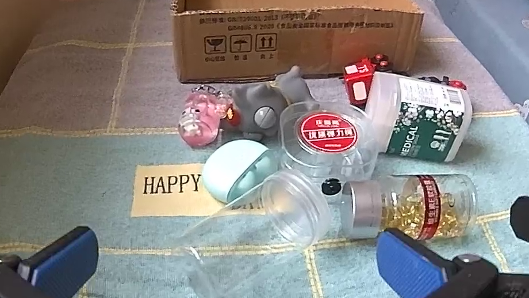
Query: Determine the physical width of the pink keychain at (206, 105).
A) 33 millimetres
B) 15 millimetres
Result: A
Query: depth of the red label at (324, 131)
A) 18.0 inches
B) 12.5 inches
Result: B
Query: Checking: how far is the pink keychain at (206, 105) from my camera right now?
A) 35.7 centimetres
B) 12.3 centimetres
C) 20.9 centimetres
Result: A
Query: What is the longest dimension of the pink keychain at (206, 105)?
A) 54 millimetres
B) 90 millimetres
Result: A
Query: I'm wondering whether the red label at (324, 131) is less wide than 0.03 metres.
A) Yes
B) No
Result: B
